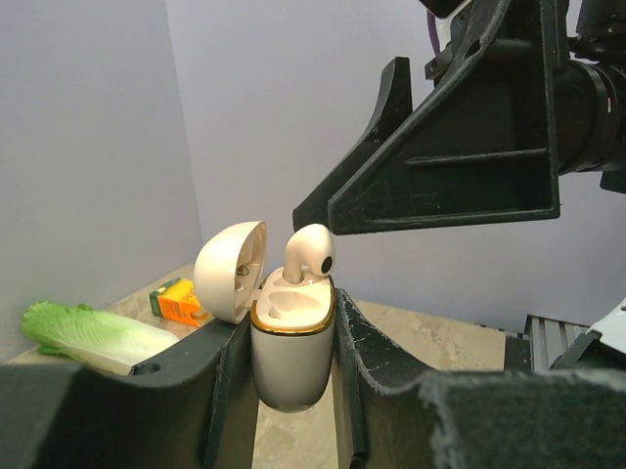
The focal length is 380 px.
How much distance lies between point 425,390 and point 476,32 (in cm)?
14.5

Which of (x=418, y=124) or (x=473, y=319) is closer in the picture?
(x=418, y=124)

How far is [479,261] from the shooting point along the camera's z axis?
0.661 metres

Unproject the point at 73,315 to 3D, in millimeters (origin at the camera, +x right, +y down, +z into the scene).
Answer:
(-374, 118, 575)

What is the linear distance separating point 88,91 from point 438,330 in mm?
727

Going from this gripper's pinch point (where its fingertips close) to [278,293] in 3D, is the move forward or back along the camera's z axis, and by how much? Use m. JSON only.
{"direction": "back", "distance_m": 0.036}

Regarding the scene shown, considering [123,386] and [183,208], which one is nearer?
[123,386]

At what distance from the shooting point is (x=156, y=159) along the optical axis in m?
0.799

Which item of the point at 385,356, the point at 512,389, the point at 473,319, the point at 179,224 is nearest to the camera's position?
the point at 512,389

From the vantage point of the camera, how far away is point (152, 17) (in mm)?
742

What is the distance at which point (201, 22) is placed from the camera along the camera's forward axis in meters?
0.746

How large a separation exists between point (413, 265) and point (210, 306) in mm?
657

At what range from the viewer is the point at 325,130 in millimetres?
708

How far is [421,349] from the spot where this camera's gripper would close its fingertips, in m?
0.501

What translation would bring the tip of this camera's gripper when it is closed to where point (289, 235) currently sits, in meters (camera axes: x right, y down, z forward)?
(-0.057, -0.028, 0.679)

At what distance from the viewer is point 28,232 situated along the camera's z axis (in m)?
0.599

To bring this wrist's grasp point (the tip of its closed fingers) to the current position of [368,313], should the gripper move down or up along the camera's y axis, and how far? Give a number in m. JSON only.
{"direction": "down", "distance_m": 0.113}

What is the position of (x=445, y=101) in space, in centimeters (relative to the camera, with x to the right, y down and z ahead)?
(4.6, -5.0, 13.8)

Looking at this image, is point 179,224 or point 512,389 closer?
point 512,389

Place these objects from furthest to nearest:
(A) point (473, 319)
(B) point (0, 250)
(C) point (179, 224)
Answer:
(C) point (179, 224) > (A) point (473, 319) > (B) point (0, 250)

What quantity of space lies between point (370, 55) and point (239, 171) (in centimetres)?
36.5

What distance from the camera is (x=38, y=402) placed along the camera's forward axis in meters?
0.031

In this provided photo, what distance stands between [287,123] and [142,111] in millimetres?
291

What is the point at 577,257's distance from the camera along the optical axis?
23.28 inches

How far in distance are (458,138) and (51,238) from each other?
2.295ft

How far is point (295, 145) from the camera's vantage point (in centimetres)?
74.6

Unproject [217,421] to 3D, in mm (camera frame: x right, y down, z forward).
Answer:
(-18, 33, 68)
